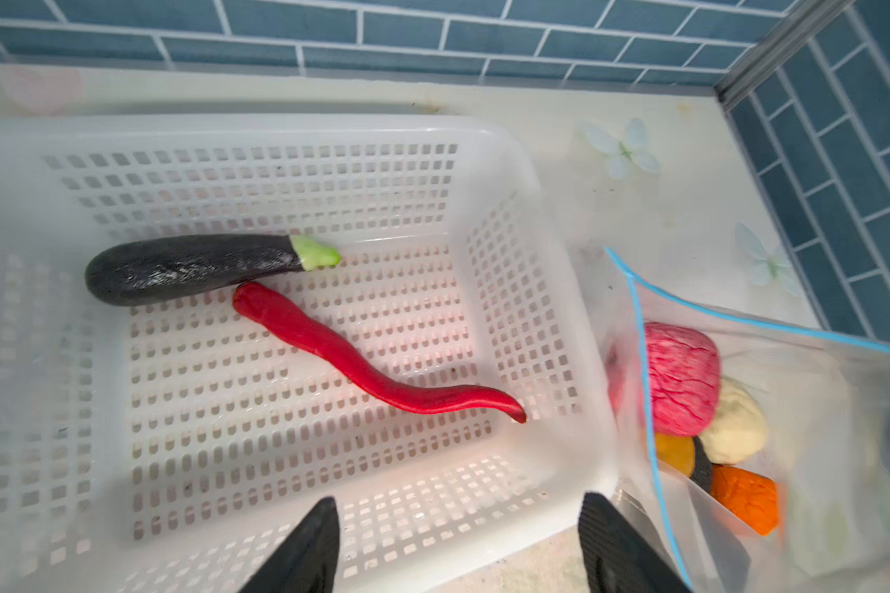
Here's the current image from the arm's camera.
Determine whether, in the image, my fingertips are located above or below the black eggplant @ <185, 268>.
below

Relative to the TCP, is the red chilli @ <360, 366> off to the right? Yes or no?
no

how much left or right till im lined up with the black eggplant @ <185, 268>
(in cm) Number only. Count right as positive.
-19.2

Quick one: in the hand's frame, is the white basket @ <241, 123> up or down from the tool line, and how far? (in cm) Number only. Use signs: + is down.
-8.3

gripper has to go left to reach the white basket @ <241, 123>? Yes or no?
yes

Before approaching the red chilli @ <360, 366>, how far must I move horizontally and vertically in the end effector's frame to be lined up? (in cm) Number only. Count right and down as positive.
[-7.5, 7.9]

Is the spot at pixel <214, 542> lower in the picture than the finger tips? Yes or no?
yes

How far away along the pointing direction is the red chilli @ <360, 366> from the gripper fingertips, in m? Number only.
0.169

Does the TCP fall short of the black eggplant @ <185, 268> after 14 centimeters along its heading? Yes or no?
yes

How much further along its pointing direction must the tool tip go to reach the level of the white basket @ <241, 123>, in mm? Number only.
186

